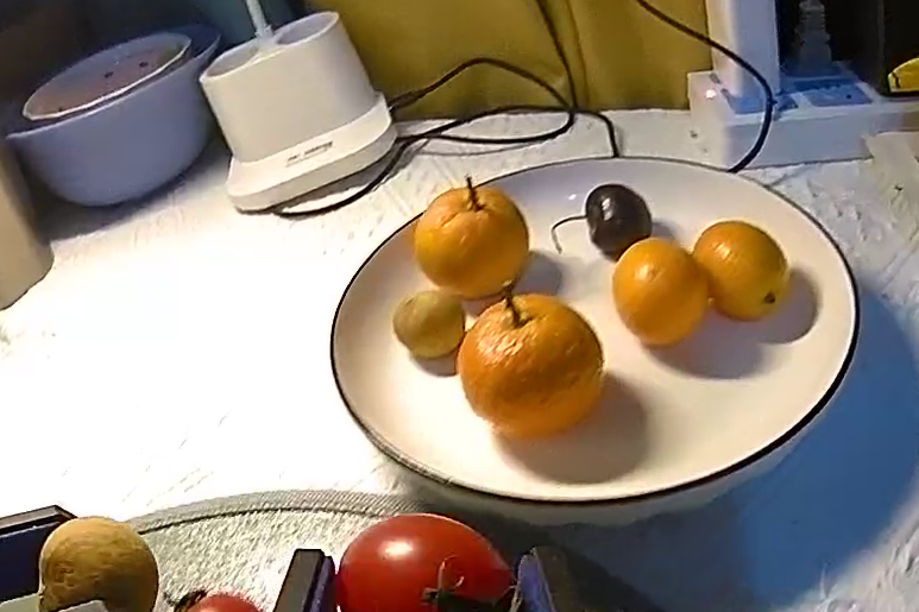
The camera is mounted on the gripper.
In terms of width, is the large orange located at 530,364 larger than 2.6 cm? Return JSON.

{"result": true}

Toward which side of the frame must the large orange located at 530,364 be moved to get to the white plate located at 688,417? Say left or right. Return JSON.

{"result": "right"}

